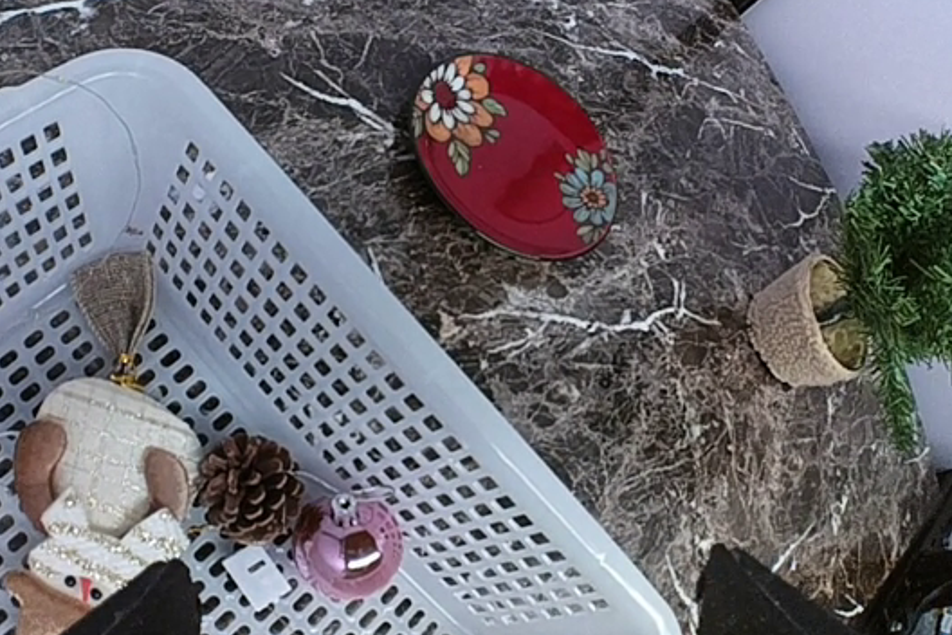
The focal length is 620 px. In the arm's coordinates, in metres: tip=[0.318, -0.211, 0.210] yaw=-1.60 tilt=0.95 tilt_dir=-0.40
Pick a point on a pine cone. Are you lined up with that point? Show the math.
Pine cone: at (253, 489)
Where the gripper would land if lowered vertically: (259, 563)
Error right in the picture ≈ -0.008 m
Error up in the picture ≈ 0.030 m
Picture right, in the arm's axes = (cos(yaw), sin(yaw)) = (cos(-1.60), sin(-1.60)) = (-0.029, -1.000)
Picture up, in the arm's axes = (-sin(yaw), cos(yaw)) = (1.000, -0.029)
Move = error right · picture right + error up · picture up = -0.008 · (-0.029, -1.000) + 0.030 · (1.000, -0.029) = (0.030, 0.007) m
Target = tip + move = (0.318, -0.211) + (0.030, 0.007) = (0.348, -0.204) m
Distance to move = √(0.030² + 0.007²) = 0.031 m
Lined up (within 0.02 m)? 0.031 ≥ 0.02, so no
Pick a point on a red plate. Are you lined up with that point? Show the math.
Red plate: at (512, 152)
Where the gripper would land if lowered vertically: (259, 563)
Error right in the picture ≈ 0.145 m
Error up in the picture ≈ 0.256 m
Picture right, in the arm's axes = (cos(yaw), sin(yaw)) = (cos(-1.60), sin(-1.60)) = (-0.029, -1.000)
Picture up, in the arm's axes = (-sin(yaw), cos(yaw)) = (1.000, -0.029)
Move = error right · picture right + error up · picture up = 0.145 · (-0.029, -1.000) + 0.256 · (1.000, -0.029) = (0.252, -0.152) m
Target = tip + move = (0.318, -0.211) + (0.252, -0.152) = (0.570, -0.363) m
Distance to move = √(0.252² + (-0.152)²) = 0.294 m
Lined up (within 0.02 m)? 0.294 ≥ 0.02, so no
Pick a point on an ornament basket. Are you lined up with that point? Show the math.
Ornament basket: at (276, 340)
Where the gripper would land if lowered vertically: (259, 563)
Error right in the picture ≈ -0.004 m
Error up in the picture ≈ 0.092 m
Picture right, in the arm's axes = (cos(yaw), sin(yaw)) = (cos(-1.60), sin(-1.60)) = (-0.029, -1.000)
Picture up, in the arm's axes = (-sin(yaw), cos(yaw)) = (1.000, -0.029)
Move = error right · picture right + error up · picture up = -0.004 · (-0.029, -1.000) + 0.092 · (1.000, -0.029) = (0.092, 0.001) m
Target = tip + move = (0.318, -0.211) + (0.092, 0.001) = (0.410, -0.210) m
Distance to move = √(0.092² + 0.001²) = 0.092 m
Lined up (within 0.02 m)? 0.092 ≥ 0.02, so no
